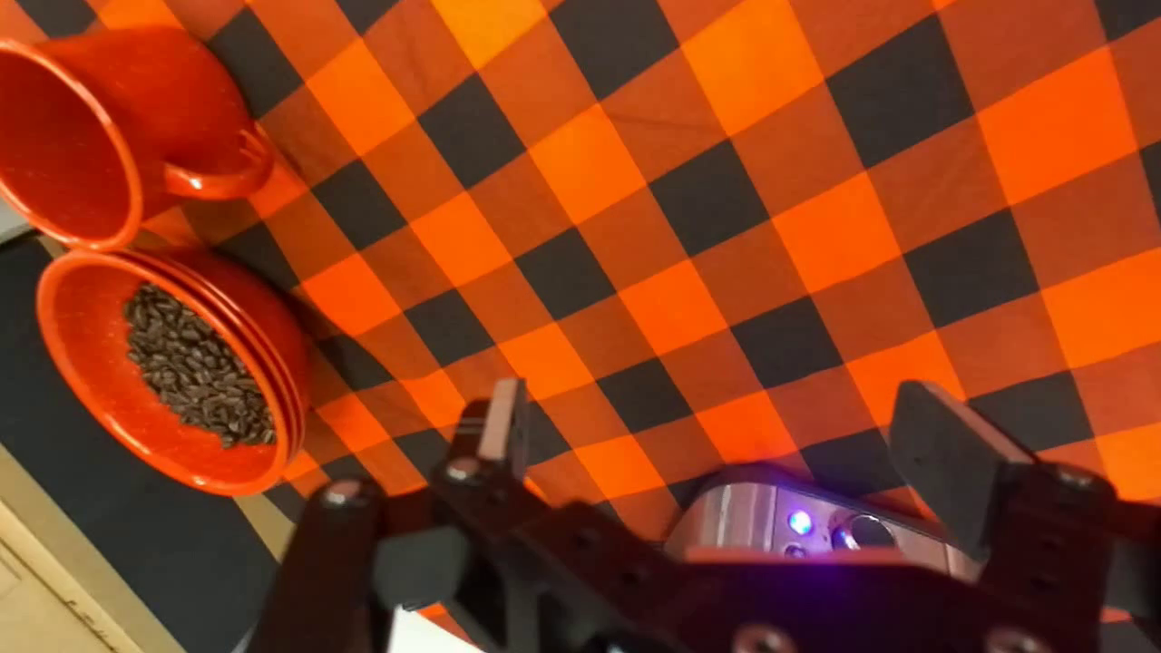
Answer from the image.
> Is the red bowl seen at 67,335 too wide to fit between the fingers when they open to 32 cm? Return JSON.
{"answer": false}
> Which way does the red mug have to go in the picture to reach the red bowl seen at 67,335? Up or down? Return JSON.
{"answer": "down"}
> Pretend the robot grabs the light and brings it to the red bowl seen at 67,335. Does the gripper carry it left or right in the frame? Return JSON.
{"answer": "left"}
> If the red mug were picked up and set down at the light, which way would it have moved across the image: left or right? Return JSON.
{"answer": "right"}
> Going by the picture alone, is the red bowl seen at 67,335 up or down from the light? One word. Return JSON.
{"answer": "up"}
